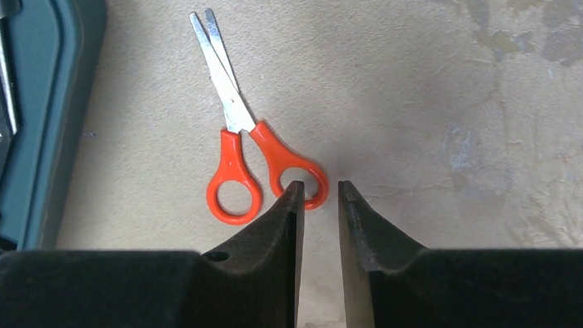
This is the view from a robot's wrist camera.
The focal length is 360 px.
Robot hand: nearer to the orange scissors at pixel (282, 159) or to the dark teal tray at pixel (57, 27)?
the orange scissors
